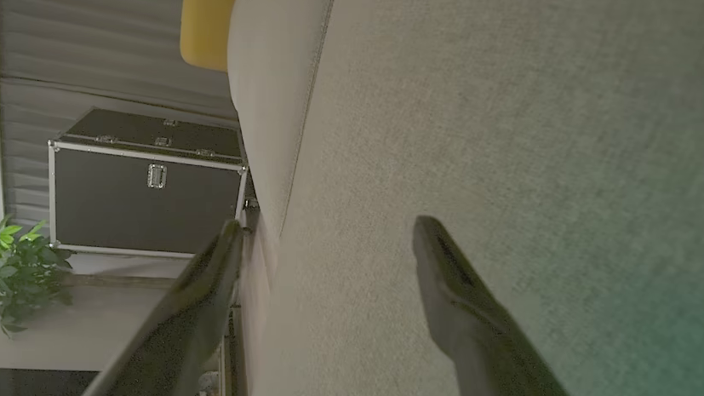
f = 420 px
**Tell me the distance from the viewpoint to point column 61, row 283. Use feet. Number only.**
10.4

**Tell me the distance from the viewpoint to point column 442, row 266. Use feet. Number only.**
0.3

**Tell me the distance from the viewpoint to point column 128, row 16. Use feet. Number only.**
10.4

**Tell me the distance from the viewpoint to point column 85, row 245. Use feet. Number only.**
8.6

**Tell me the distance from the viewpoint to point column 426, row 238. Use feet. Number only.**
0.3

